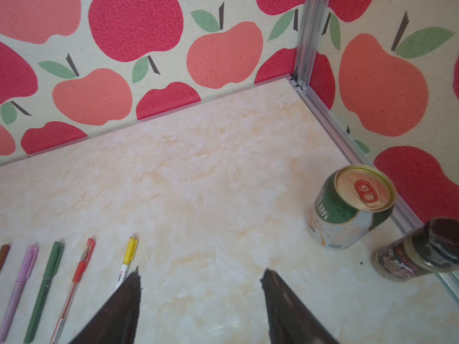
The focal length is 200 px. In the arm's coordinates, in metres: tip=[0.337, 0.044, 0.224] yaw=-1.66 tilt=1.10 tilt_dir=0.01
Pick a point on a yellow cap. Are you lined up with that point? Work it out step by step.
Yellow cap: pixel (132, 245)
Going straight down, the gripper lands at: (229, 307)
Offset right in the image ≈ -0.157 m
Offset up in the image ≈ 0.085 m
Image right, in the arm's axes = (cos(yaw), sin(yaw)) = (cos(-1.66), sin(-1.66)) = (-0.089, -0.996)
Image up, in the arm's axes = (-sin(yaw), cos(yaw)) = (0.996, -0.089)
Move = offset right × image right + offset up × image up = -0.157 × (-0.089, -0.996) + 0.085 × (0.996, -0.089) = (0.099, 0.149) m
New position = tip + move = (0.337, 0.044) + (0.099, 0.149) = (0.436, 0.193) m
Length of the move = √(0.099² + 0.149²) = 0.179 m
Lined up (within 0.02 m)? 0.179 ≥ 0.02, so no
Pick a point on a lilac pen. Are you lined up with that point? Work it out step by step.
Lilac pen: pixel (30, 257)
Going straight down, the gripper lands at: (229, 307)
Offset right in the image ≈ -0.359 m
Offset up in the image ≈ 0.076 m
Image right, in the arm's axes = (cos(yaw), sin(yaw)) = (cos(-1.66), sin(-1.66)) = (-0.089, -0.996)
Image up, in the arm's axes = (-sin(yaw), cos(yaw)) = (0.996, -0.089)
Move = offset right × image right + offset up × image up = -0.359 × (-0.089, -0.996) + 0.076 × (0.996, -0.089) = (0.108, 0.351) m
New position = tip + move = (0.337, 0.044) + (0.108, 0.351) = (0.445, 0.395) m
Length of the move = √(0.108² + 0.351²) = 0.367 m
Lined up (within 0.02 m)? 0.367 ≥ 0.02, so no
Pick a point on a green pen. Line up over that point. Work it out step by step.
Green pen: pixel (53, 261)
Going straight down, the gripper lands at: (229, 307)
Offset right in the image ≈ -0.303 m
Offset up in the image ≈ 0.068 m
Image right, in the arm's axes = (cos(yaw), sin(yaw)) = (cos(-1.66), sin(-1.66)) = (-0.089, -0.996)
Image up, in the arm's axes = (-sin(yaw), cos(yaw)) = (0.996, -0.089)
Move = offset right × image right + offset up × image up = -0.303 × (-0.089, -0.996) + 0.068 × (0.996, -0.089) = (0.095, 0.296) m
New position = tip + move = (0.337, 0.044) + (0.095, 0.296) = (0.432, 0.340) m
Length of the move = √(0.095² + 0.296²) = 0.311 m
Lined up before moving (within 0.02 m)? 0.311 ≥ 0.02, so no
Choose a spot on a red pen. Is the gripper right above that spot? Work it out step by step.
Red pen: pixel (91, 242)
Going straight down, the gripper lands at: (229, 307)
Offset right in the image ≈ -0.241 m
Offset up in the image ≈ 0.095 m
Image right, in the arm's axes = (cos(yaw), sin(yaw)) = (cos(-1.66), sin(-1.66)) = (-0.089, -0.996)
Image up, in the arm's axes = (-sin(yaw), cos(yaw)) = (0.996, -0.089)
Move = offset right × image right + offset up × image up = -0.241 × (-0.089, -0.996) + 0.095 × (0.996, -0.089) = (0.116, 0.232) m
New position = tip + move = (0.337, 0.044) + (0.116, 0.232) = (0.453, 0.276) m
Length of the move = √(0.116² + 0.232²) = 0.259 m
Lined up (within 0.02 m)? 0.259 ≥ 0.02, so no
